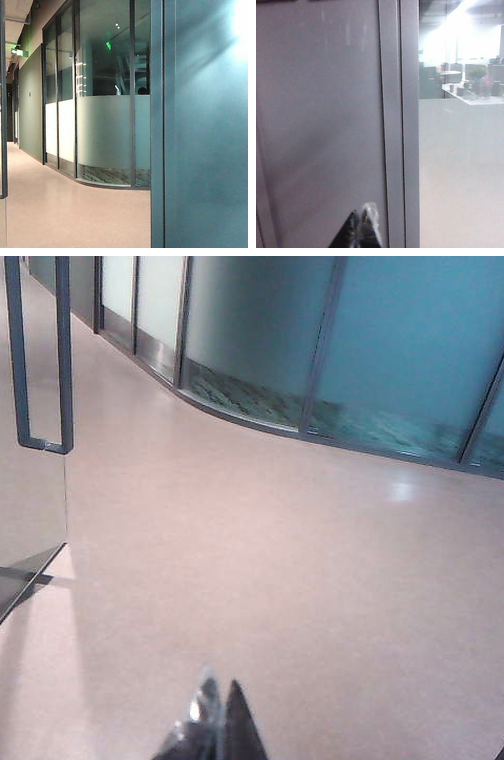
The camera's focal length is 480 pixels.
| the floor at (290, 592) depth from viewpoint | 1.42 meters |
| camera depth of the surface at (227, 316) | 2.65 meters |
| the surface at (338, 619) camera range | 1.35 meters |
